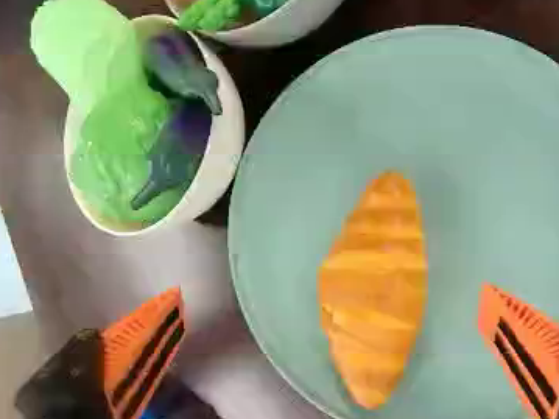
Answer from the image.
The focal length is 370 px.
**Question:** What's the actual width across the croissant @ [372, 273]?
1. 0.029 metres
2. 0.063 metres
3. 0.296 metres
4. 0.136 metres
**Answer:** 2

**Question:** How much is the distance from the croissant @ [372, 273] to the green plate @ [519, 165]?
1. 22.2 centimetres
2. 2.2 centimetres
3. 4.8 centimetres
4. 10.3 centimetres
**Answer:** 4

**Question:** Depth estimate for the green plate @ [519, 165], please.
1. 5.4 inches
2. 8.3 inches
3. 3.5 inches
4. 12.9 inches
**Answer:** 2

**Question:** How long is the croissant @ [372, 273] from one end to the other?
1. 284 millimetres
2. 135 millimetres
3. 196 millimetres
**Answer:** 2

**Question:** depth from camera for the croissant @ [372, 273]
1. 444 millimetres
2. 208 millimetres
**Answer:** 2

